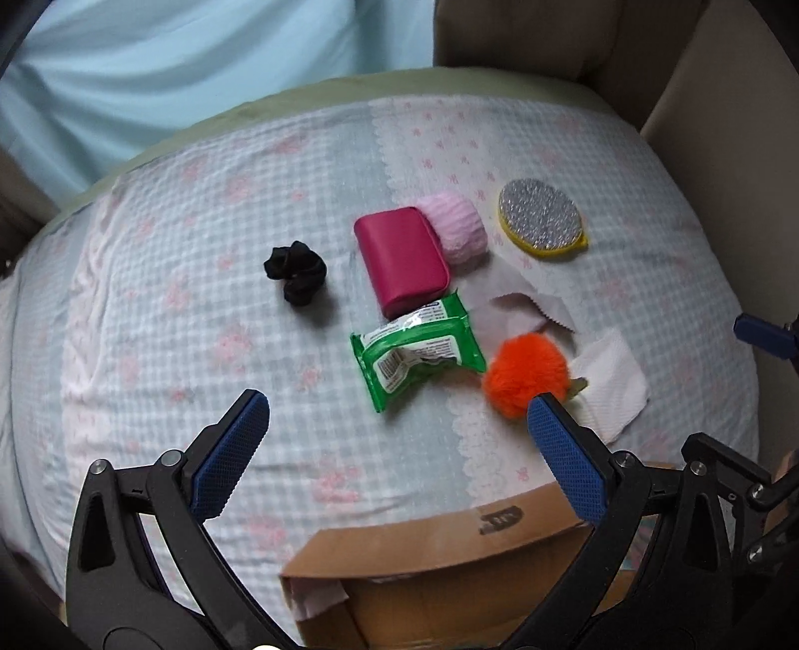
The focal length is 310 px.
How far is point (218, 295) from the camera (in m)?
0.302
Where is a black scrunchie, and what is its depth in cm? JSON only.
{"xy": [295, 265], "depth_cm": 26.7}
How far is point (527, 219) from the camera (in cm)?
31.9
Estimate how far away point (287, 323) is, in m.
0.293
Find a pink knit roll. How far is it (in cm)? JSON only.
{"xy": [450, 213], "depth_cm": 28.7}
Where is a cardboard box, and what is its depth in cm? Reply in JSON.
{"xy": [395, 563], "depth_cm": 14.9}
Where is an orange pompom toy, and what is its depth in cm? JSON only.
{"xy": [528, 366], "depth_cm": 22.0}
